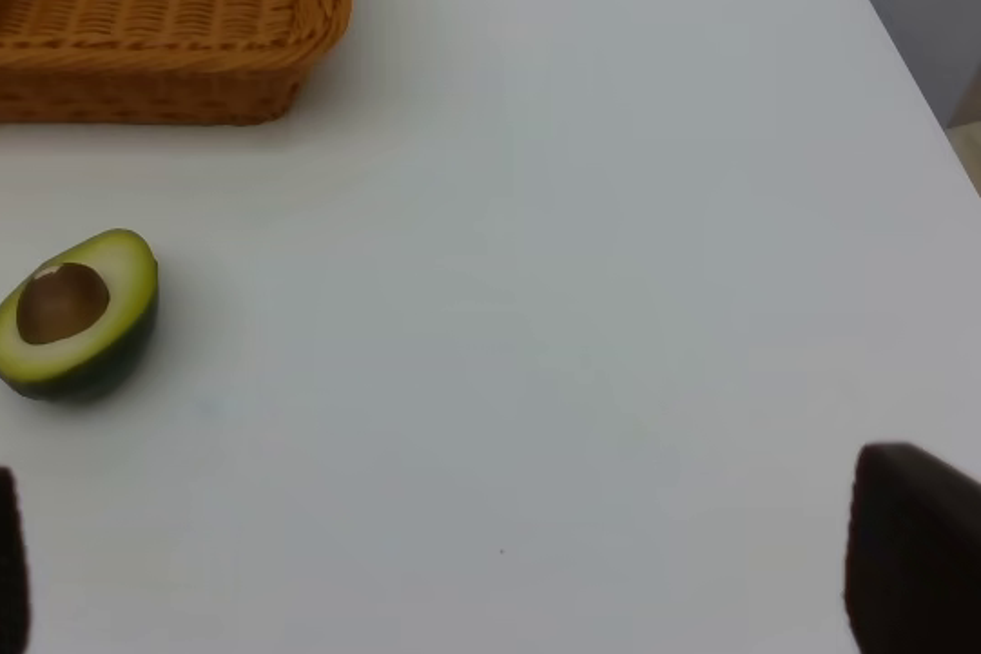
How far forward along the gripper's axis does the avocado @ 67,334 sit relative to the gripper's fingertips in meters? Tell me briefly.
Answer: 0.279 m along the approach axis.
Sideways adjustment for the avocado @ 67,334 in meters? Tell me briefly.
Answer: 0.123 m to the left, approximately.
